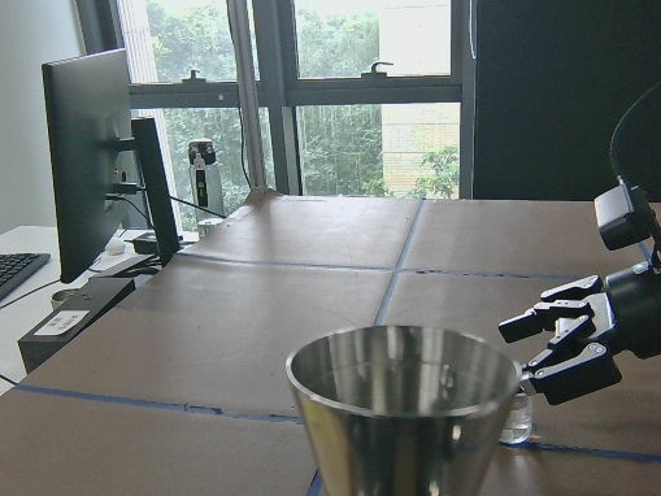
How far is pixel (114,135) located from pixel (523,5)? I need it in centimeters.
Approximately 101.9 centimetres.
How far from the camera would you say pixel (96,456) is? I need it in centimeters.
Approximately 60.1 centimetres.
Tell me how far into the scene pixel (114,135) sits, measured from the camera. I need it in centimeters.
Approximately 110.8 centimetres.
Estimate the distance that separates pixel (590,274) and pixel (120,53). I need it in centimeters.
Approximately 91.3 centimetres.
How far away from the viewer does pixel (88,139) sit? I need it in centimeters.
Approximately 96.7 centimetres.
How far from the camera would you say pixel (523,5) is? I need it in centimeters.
Approximately 147.9 centimetres.
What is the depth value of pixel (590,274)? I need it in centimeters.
Approximately 91.7 centimetres.
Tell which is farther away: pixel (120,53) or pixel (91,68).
Pixel (120,53).
